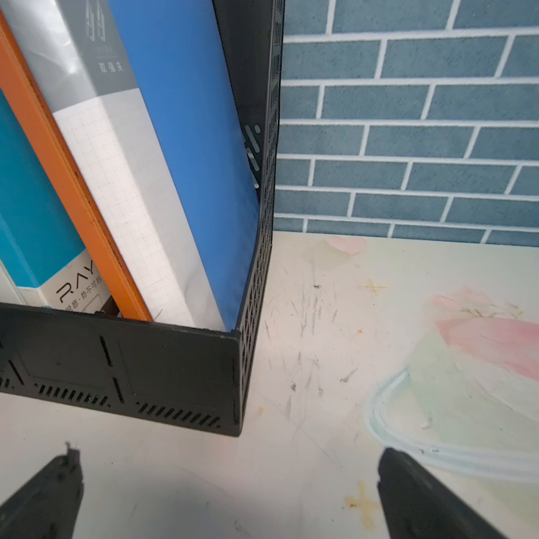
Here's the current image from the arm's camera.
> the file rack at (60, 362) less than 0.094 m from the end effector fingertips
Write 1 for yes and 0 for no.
0
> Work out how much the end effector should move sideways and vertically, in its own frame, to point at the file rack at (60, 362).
0.119 m to the left, then 0.064 m down
